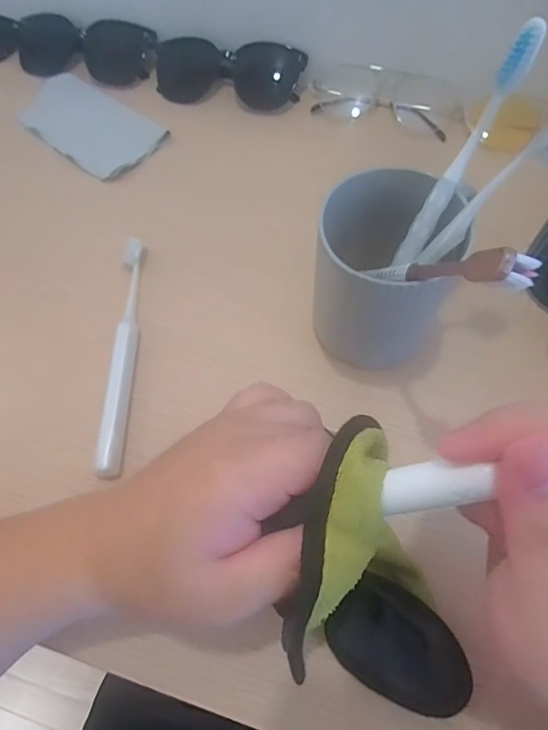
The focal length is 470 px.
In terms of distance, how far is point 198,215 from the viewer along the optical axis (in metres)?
0.40

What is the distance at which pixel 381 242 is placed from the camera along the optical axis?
11.02 inches

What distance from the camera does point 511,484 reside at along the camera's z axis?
133 millimetres

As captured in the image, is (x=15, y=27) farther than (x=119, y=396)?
Yes

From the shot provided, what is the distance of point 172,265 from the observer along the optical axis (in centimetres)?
38.0

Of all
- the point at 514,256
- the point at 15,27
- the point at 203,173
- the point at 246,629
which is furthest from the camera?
the point at 15,27

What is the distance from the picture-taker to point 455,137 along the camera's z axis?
1.338ft

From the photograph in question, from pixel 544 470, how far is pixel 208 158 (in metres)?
0.39

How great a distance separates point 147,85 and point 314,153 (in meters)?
0.18

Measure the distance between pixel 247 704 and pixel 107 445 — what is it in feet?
0.54

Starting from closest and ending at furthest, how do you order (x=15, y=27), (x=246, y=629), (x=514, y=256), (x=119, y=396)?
(x=514, y=256) → (x=246, y=629) → (x=119, y=396) → (x=15, y=27)

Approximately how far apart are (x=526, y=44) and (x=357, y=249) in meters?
0.12

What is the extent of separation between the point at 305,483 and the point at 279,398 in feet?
0.21

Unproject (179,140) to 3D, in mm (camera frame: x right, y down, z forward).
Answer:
(-85, -201, 422)

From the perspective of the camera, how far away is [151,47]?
44.1cm

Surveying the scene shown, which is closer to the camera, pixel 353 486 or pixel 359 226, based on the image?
pixel 353 486

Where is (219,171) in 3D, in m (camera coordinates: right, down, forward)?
(-0.049, -0.172, 0.418)

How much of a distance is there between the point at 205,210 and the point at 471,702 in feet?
1.25

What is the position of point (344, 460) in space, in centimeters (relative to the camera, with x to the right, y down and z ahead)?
(2.6, 3.5, 17.4)

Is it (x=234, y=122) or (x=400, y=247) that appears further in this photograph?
(x=234, y=122)

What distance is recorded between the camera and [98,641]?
25.6cm

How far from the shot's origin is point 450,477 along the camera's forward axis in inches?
5.96

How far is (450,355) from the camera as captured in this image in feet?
1.06
